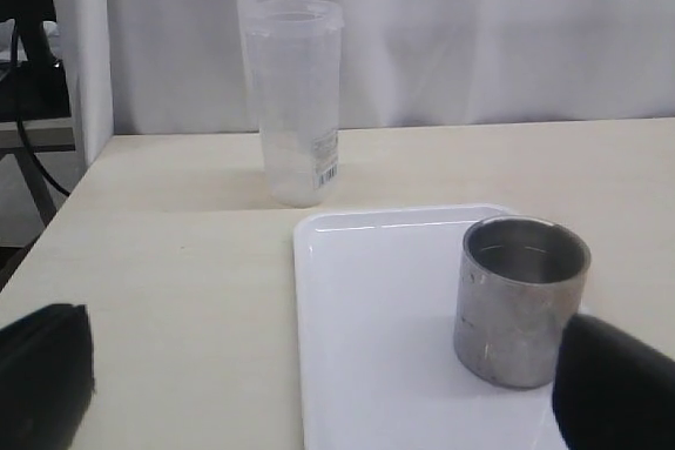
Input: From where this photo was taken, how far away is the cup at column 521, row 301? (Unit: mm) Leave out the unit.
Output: 319
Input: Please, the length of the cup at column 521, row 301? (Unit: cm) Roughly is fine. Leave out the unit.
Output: 10
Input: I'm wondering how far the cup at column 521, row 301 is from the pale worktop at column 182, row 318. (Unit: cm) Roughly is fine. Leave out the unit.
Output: 23
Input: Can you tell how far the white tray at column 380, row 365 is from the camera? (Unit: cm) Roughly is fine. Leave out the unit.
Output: 36
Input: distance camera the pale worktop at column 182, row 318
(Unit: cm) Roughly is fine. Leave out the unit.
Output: 41
